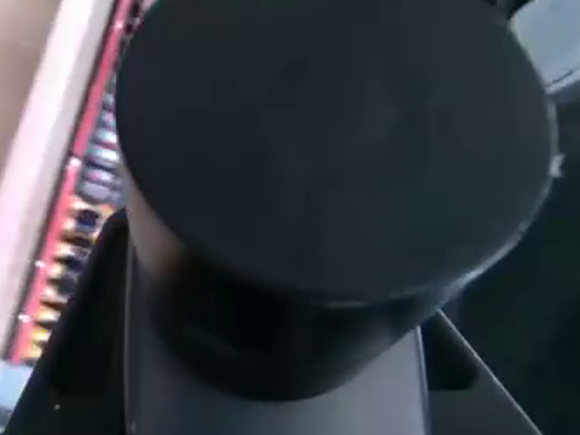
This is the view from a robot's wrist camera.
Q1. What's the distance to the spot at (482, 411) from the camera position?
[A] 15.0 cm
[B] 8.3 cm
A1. B

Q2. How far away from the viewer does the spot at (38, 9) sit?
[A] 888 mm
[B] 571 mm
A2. B

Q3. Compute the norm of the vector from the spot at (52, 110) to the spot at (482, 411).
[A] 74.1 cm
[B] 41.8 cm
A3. B

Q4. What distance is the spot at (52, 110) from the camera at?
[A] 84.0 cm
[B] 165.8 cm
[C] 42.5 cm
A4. C

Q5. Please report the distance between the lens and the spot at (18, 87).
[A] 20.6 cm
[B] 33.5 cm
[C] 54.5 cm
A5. C

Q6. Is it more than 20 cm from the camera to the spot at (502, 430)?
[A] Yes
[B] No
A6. B

